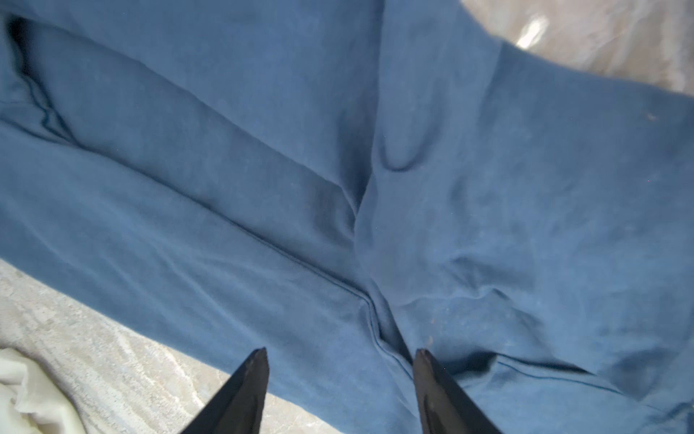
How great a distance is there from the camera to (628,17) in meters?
0.09

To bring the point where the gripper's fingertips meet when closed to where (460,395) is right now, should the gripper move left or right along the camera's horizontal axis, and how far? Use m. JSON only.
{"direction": "right", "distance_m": 0.033}

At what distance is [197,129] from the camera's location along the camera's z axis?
11.7cm

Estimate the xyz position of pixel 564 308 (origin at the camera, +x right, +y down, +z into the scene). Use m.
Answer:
(0.113, 0.042, 0.122)

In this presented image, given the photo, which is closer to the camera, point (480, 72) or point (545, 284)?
point (480, 72)

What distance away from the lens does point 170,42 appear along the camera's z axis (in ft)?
0.34

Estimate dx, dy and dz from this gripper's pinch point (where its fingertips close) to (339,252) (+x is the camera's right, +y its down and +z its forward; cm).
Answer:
(-0.2, -3.4, 3.7)

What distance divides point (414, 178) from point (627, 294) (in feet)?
0.39

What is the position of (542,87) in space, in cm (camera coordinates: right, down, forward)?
(7.9, -4.9, 9.5)

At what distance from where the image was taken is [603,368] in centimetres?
13.4

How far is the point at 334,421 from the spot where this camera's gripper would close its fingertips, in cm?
12.2

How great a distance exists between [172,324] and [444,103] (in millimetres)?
202

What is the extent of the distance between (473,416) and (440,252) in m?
0.07

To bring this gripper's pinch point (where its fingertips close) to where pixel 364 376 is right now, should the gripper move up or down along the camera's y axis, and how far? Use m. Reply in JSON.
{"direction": "down", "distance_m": 0.046}

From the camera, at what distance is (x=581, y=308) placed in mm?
123

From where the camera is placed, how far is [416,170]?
0.344ft

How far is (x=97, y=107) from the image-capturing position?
0.392 feet

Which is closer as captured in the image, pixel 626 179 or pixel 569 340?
pixel 626 179

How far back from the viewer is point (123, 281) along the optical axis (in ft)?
0.51

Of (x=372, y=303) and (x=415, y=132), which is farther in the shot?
(x=372, y=303)

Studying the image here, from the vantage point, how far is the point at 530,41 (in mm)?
92

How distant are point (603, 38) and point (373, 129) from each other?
88 mm

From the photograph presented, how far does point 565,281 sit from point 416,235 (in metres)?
0.08

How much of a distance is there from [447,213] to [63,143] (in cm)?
20.0

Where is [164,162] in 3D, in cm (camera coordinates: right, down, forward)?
(-9.1, -2.8, 12.5)
